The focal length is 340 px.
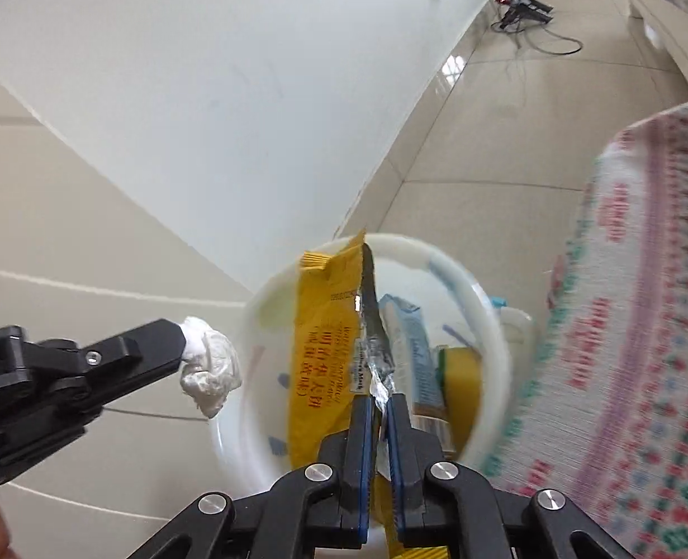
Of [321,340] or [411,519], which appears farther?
[321,340]

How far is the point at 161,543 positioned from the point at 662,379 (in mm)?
159

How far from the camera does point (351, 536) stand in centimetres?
5.9

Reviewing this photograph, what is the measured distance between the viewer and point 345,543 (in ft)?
0.19

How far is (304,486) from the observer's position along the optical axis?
68mm

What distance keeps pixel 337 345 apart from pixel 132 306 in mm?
230

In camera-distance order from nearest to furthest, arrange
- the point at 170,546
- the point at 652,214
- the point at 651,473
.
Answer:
the point at 170,546, the point at 651,473, the point at 652,214

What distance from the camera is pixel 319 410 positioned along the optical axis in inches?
5.56

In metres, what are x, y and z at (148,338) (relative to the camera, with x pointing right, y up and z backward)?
(-0.074, -0.021, -0.114)

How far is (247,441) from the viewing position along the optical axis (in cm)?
20.8

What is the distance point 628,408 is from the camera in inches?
3.37

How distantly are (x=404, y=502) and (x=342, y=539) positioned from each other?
0.02 m

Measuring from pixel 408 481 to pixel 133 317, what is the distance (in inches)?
11.56

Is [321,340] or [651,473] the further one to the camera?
[321,340]

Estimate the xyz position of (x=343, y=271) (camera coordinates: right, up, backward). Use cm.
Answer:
(0.0, 0.4, -16.2)

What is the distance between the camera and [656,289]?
9.5 centimetres

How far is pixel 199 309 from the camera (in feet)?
1.07
